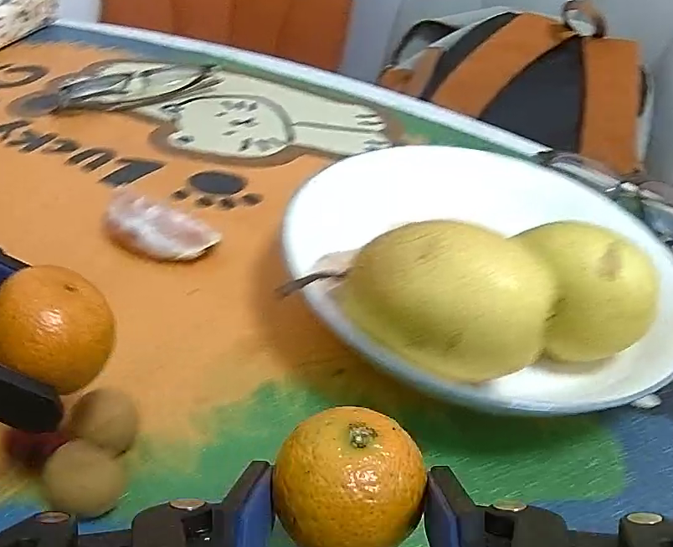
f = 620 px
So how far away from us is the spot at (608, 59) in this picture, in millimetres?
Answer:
683 millimetres.
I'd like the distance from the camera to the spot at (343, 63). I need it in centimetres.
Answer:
114.9 centimetres.
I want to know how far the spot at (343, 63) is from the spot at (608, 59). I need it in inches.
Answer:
22.8 inches.
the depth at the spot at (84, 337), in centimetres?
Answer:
17.3 centimetres.
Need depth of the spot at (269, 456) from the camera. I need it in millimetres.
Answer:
227 millimetres.
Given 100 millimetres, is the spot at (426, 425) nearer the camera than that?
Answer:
No.
